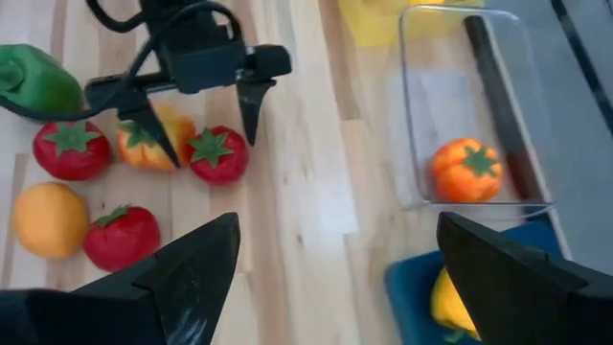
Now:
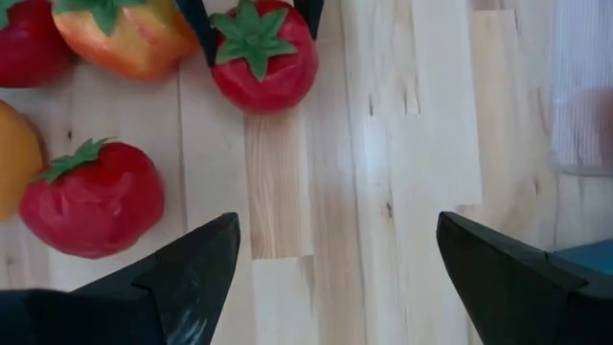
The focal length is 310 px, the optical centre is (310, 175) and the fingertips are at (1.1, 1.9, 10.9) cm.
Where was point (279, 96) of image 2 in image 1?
[226, 175]
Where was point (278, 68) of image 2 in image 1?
[223, 161]
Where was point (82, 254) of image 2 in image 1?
[112, 268]
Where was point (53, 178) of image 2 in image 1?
[103, 224]
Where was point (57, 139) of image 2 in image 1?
[95, 208]
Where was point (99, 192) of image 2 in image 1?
[126, 231]
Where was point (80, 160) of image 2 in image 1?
[118, 214]
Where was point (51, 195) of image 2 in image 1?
[102, 234]
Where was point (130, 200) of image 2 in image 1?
[141, 236]
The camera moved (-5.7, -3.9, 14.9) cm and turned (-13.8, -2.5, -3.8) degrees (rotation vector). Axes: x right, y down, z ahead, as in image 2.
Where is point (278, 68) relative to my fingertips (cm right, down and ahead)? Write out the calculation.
Match in image 1: (223, 161)
Lens distortion: small
Without the rotation = (223, 161) rotated by (13.8, 2.5, 3.8) degrees = (238, 79)
Shift in x = 238 - 278 = -40 px
Pixels from centre = 238 - 310 = -72 px
Depth = (focal length · move right - pixels from centre · move ahead) / shift = (310 · (-5.7) - (-72) · 14.9) / (-40) = (-1767 - (-1072.8)) / (-40) = -694.2 / (-40) = 17.4 cm
Right of the camera = (x - centre x) · depth / focal length = (278 - 310) · 17.4 / 310 = -1.8 cm
Down from the camera = (y - centre y) · depth / focal length = (68 - 175) · 17.4 / 310 = -6.0 cm
Offset = (right, down, depth) - fingertips = (-1.8, -6.0, 17.4) - (1.1, 1.9, 10.9) = (-2.9, -7.9, 6.5) cm
Would closing now pinch that exact spot? no
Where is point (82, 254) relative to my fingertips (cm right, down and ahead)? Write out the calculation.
Match in image 1: (112, 268)
Lens distortion: small
Without the rotation = (112, 268) rotated by (13.8, 2.5, 3.8) degrees = (134, 178)
Shift in y = 178 - 254 = -76 px
Pixels from centre = 178 - 175 = 3 px
Depth = (focal length · move down - pixels from centre · move ahead) / shift = (310 · (-3.9) - 3 · 14.9) / (-76) = (-1209 - 44.7) / (-76) = -1253.7 / (-76) = 16.5 cm
Right of the camera = (x - centre x) · depth / focal length = (82 - 310) · 16.5 / 310 = -12.1 cm
Down from the camera = (y - centre y) · depth / focal length = (254 - 175) · 16.5 / 310 = 4.2 cm
Offset = (right, down, depth) - fingertips = (-12.1, 4.2, 16.5) - (1.1, 1.9, 10.9) = (-13.2, 2.3, 5.6) cm
Would closing now pinch that exact spot? no
